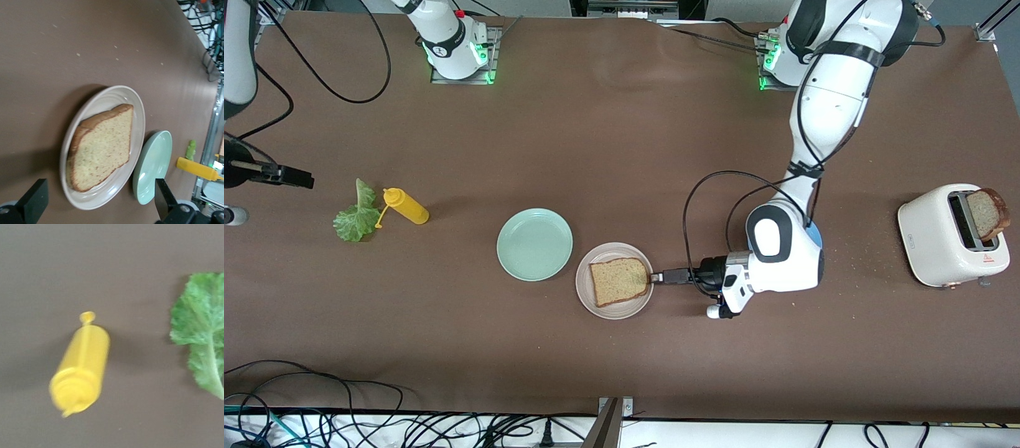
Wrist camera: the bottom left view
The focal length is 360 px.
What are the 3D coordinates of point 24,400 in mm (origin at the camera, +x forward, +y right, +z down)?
(533, -121, 92)

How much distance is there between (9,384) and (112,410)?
0.147 m

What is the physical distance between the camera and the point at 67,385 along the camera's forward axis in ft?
1.154

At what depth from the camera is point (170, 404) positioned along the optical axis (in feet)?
1.718

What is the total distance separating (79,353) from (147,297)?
13.4cm

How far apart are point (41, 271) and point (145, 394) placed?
0.221m

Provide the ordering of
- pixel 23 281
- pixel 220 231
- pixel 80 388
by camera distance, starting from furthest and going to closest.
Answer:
1. pixel 23 281
2. pixel 220 231
3. pixel 80 388

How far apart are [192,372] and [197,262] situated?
158 mm

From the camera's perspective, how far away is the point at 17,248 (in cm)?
46.0

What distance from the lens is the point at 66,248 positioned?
45.6cm

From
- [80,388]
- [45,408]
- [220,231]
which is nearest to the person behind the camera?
[80,388]

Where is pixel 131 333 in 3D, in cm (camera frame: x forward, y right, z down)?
(48.9, 2.8, -0.4)

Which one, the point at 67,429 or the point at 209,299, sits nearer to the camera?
the point at 209,299

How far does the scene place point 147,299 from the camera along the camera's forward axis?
0.471 meters

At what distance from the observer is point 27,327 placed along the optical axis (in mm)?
495

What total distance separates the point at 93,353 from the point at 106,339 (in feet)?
0.252

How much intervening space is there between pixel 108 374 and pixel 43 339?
0.099 meters

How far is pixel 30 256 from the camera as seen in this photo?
462 mm

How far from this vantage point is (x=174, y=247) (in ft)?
1.462

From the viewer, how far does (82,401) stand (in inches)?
13.93

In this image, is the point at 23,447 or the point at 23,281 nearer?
the point at 23,281

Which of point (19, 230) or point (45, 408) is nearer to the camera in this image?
point (19, 230)

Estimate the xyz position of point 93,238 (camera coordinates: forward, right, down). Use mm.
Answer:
(449, -21, -120)
